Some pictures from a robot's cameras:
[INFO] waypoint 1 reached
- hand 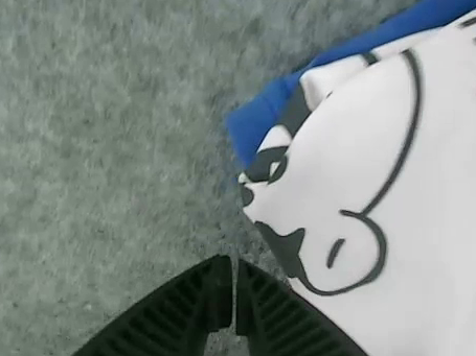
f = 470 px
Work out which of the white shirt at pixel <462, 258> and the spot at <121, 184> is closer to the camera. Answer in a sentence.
Of the white shirt at pixel <462, 258> and the spot at <121, 184>, the lower depth value goes to the white shirt at pixel <462, 258>.

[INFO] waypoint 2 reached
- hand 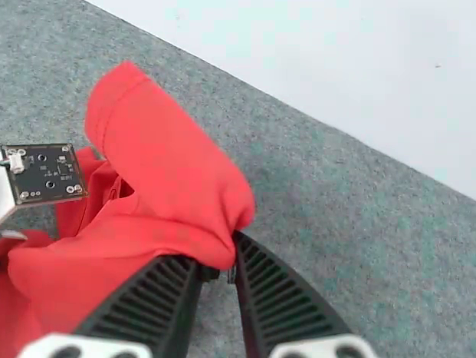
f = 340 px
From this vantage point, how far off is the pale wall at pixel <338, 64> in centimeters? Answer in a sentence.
Along the camera's viewing axis, the pale wall at pixel <338, 64> is 34.1 centimetres out.

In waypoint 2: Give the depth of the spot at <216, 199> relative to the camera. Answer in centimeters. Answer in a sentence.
The spot at <216, 199> lies at roughly 12.5 centimetres from the camera.

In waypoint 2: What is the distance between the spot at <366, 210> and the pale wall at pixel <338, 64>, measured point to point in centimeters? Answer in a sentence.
distance from the spot at <366, 210> to the pale wall at pixel <338, 64> is roughly 15.5 centimetres

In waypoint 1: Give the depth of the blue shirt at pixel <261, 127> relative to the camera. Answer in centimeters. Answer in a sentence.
The distance between the camera and the blue shirt at pixel <261, 127> comes out to 15.7 centimetres.

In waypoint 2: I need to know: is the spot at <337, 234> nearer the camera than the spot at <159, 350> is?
Nope.

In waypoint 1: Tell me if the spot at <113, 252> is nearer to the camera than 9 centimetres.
Nope.

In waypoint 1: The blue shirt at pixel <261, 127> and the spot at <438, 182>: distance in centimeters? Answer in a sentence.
The straight-line distance between the blue shirt at pixel <261, 127> and the spot at <438, 182> is 5.8 centimetres.

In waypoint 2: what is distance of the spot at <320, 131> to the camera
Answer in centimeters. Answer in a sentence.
The depth of the spot at <320, 131> is 39.6 centimetres.

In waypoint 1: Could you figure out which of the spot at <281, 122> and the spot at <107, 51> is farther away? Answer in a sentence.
Comparing how far the spot at <281, 122> and the spot at <107, 51> are from the camera, the farther is the spot at <107, 51>.

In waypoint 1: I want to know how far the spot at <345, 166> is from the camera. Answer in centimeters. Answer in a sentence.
The range from the camera to the spot at <345, 166> is 13.6 centimetres.

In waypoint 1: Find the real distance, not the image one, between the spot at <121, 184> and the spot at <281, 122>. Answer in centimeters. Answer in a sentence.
From the spot at <121, 184> to the spot at <281, 122> it is 8.9 centimetres.

